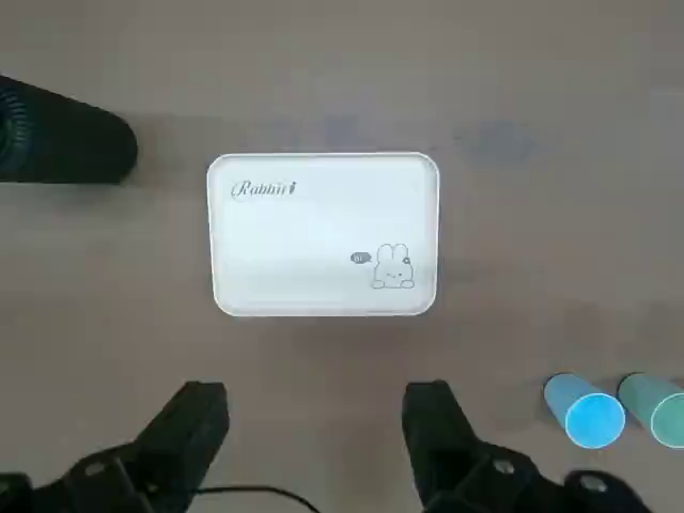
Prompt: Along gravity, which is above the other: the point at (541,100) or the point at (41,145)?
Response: The point at (41,145)

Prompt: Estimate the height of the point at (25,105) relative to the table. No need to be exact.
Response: 195mm

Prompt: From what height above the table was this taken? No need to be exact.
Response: 565mm

